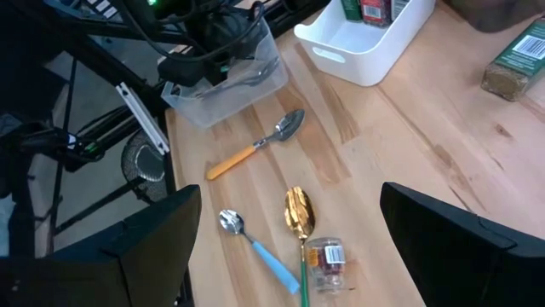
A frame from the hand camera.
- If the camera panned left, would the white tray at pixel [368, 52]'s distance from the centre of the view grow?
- yes
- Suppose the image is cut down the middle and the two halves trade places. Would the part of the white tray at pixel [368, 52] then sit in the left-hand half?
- yes
